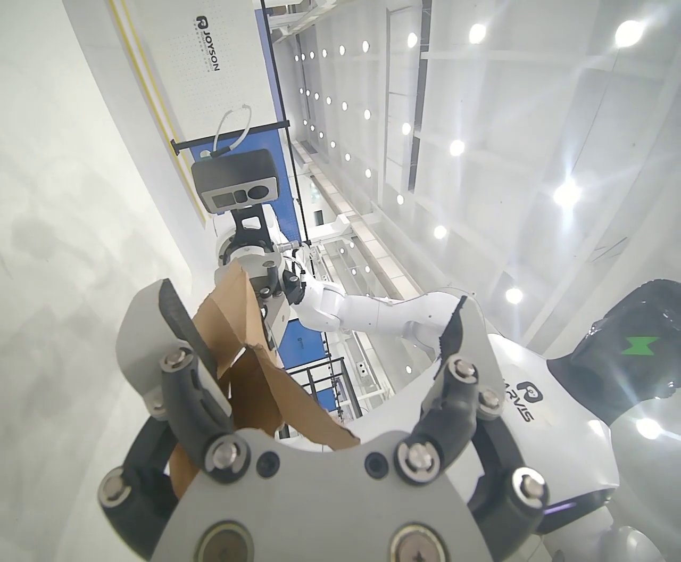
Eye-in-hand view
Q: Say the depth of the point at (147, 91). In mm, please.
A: About 2093 mm.
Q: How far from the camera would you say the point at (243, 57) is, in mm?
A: It's roughly 2150 mm from the lens.
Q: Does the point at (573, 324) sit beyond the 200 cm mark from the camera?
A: Yep
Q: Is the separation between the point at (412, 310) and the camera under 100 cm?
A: Yep
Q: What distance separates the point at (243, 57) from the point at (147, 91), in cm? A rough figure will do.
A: About 90 cm apart.
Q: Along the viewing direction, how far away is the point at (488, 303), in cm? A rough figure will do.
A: Maybe 457 cm.
